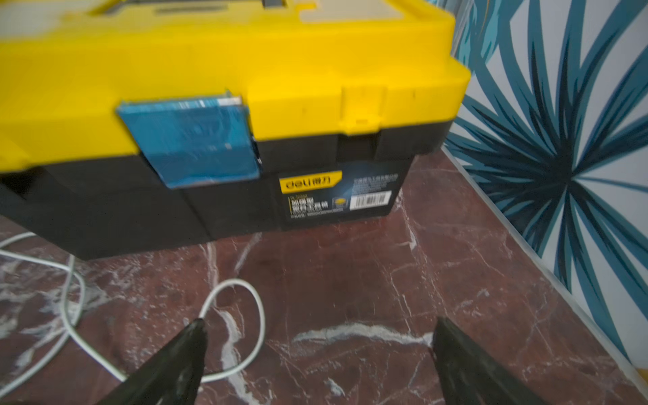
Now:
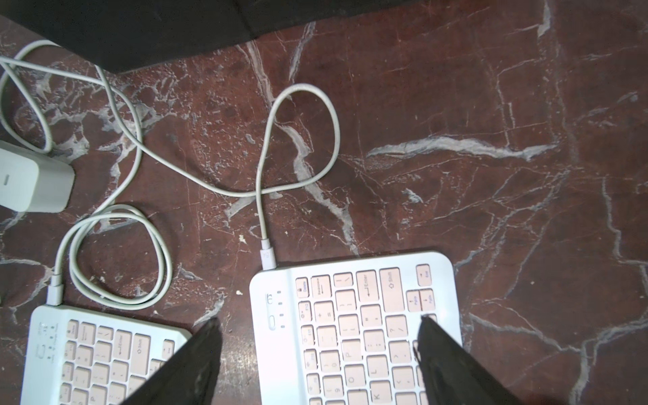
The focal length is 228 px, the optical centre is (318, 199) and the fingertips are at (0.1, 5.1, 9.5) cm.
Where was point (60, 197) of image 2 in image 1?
out of view
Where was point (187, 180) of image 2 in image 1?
[101, 371]
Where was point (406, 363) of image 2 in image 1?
out of view
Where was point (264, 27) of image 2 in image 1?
[221, 234]
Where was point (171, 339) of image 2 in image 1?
out of view
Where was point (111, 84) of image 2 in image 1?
[76, 268]
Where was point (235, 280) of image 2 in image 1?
out of view
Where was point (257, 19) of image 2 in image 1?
[216, 229]
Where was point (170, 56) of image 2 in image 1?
[140, 249]
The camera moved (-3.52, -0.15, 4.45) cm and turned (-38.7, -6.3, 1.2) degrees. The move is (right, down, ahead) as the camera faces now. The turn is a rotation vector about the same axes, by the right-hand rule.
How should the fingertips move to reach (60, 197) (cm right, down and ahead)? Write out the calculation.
In image 1: out of view, so can't triangulate
Estimated depth ≈ 19.7 cm
Right of the camera = (x − centre x) × depth ÷ focal length = (60 − 318) × 19.7 ÷ 228 = -22.3 cm
Down from the camera = (y − centre y) × depth ÷ focal length = (197 − 199) × 19.7 ÷ 228 = -0.2 cm
Offset = (right, down, depth) − fingertips = (-22.3, -0.2, 19.7) − (0.1, 5.1, 9.5) = (-22.4, -5.3, 10.2) cm
Between the fingers? no
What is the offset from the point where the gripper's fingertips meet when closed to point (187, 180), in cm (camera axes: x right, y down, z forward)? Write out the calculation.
In image 1: (101, 371)
Lens distortion: small, but non-square pixels can throw off triangulation
Estimated depth ≈ 19.1 cm
Right of the camera = (x − centre x) × depth ÷ focal length = (187 − 318) × 19.1 ÷ 228 = -11.0 cm
Down from the camera = (y − centre y) × depth ÷ focal length = (180 − 199) × 19.1 ÷ 228 = -1.6 cm
Offset = (right, down, depth) − fingertips = (-11.0, -1.6, 19.1) − (0.1, 5.1, 9.5) = (-11.1, -6.7, 9.6) cm
Between the fingers? no
